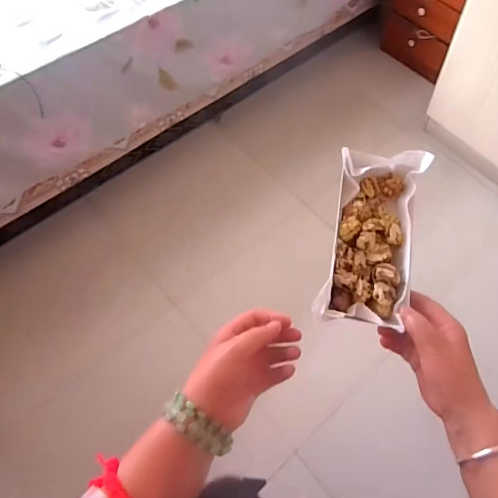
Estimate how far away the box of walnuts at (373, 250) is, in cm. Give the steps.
Endpoints: (414, 150), (382, 327)
Real size: about 19.5 cm
Size in pixels = sqrt((414 - 382)^2 + (327 - 150)^2) = 180 px
Focal length: about 420 px
Depth = focal length * real size / size in pixels = 420 * 19.5 / 180 = 45.5 cm
